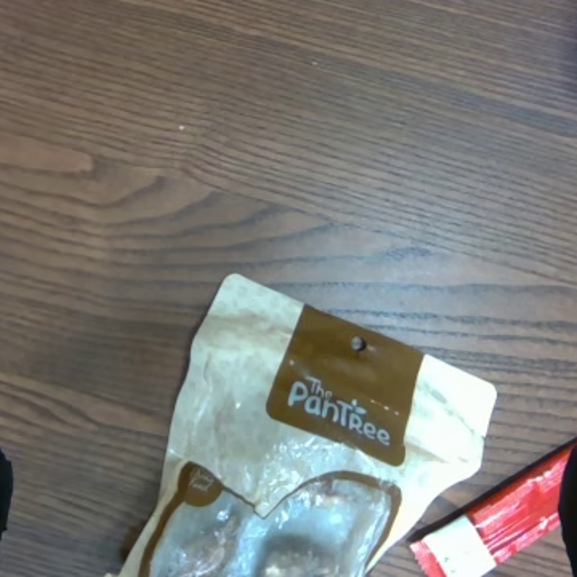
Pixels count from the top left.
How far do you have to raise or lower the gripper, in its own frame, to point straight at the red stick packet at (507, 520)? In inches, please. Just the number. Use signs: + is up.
-6.0

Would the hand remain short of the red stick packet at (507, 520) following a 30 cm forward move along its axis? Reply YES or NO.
NO

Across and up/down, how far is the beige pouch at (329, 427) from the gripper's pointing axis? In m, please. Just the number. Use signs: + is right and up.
(0.024, -0.094)

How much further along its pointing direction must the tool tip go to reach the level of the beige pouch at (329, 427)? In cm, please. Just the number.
12.2

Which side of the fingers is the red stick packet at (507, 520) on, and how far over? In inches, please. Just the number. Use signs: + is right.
4.7

